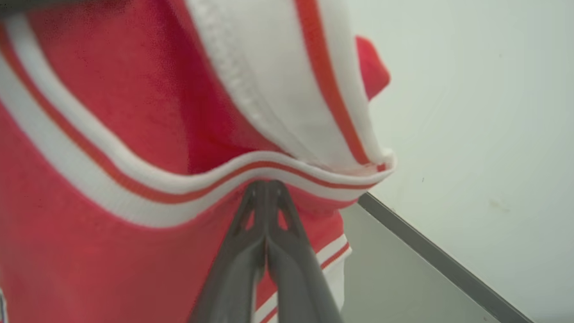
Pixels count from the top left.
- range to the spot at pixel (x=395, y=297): 612 millimetres
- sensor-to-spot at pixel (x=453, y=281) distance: 628 millimetres
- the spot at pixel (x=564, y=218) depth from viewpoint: 441 millimetres
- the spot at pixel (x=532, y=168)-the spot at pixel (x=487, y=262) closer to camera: the spot at pixel (x=532, y=168)
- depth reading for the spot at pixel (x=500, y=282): 550 millimetres
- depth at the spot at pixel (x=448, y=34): 506 millimetres
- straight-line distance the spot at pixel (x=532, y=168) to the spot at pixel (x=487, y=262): 201 millimetres
